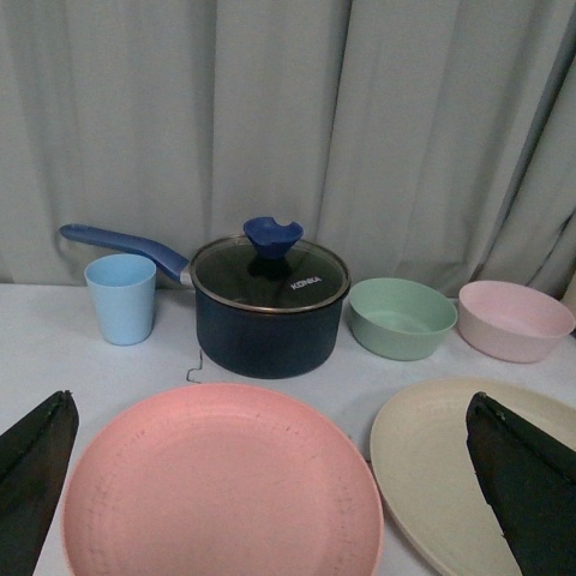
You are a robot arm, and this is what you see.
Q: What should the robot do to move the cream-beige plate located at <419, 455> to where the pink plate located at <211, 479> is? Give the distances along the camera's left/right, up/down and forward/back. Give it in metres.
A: 0.177 m to the left, 0.012 m down, 0.020 m back
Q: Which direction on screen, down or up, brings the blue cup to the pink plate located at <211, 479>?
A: Down
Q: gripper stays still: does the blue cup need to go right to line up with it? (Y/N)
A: Y
